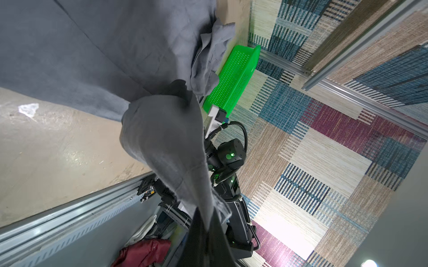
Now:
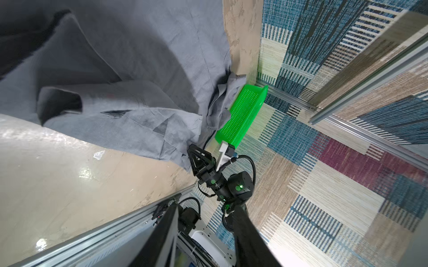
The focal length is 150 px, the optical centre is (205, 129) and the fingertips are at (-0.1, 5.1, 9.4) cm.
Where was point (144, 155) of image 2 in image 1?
[106, 116]
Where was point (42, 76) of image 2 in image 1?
out of view
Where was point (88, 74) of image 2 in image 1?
out of view
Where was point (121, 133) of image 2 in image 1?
[57, 77]
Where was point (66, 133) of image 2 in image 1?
out of view
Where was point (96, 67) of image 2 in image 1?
out of view
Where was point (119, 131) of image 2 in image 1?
[51, 73]
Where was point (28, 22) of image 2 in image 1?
out of view
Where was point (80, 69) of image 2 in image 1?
out of view
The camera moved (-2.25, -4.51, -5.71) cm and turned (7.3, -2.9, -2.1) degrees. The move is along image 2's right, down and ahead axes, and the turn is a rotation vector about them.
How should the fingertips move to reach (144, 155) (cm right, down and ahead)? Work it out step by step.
Same point in image 1: (106, 116)
Lens distortion: small
Without the rotation = (106, 116) rotated by (-7.3, 2.9, 2.1) degrees = (117, 132)
Parallax in x = 117 - 144 = -27 px
Pixels from centre = 117 - 205 = -88 px
Depth = (focal length × move right - pixels from centre × move ahead) / parallax = (150 × (-2.25) - (-88) × (-5.71)) / (-27) = (-337.5 - 502.48) / (-27) = -839.98 / (-27) = 31.1 cm
Right of the camera ≈ -12.7 cm
Down from the camera ≈ 5.1 cm
Offset = (right, down, depth) - fingertips = (-12.7, 5.1, 31.1) - (-0.1, 5.1, 9.4) = (-12.6, 0.0, 21.7) cm
Would closing now pinch that exact spot? no
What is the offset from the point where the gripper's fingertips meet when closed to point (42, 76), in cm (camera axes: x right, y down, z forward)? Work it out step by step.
Same point in image 1: out of view, so can't triangulate
Depth by eye ≈ 13.4 cm
Right of the camera ≈ -14.6 cm
Down from the camera ≈ -4.5 cm
Offset = (right, down, depth) - fingertips = (-14.6, -4.5, 13.4) - (-0.1, 5.1, 9.4) = (-14.5, -9.6, 4.0) cm
Would closing now pinch that exact spot? no
